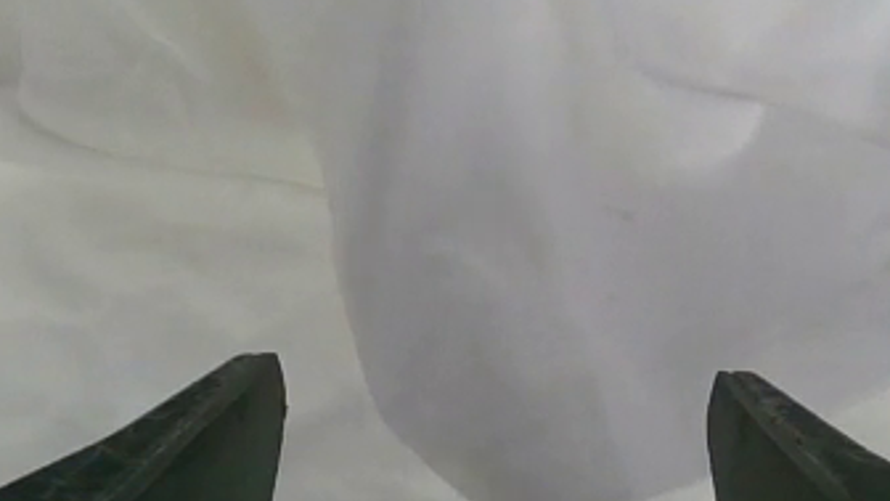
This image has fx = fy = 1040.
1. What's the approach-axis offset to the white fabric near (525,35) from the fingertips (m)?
~0.09 m
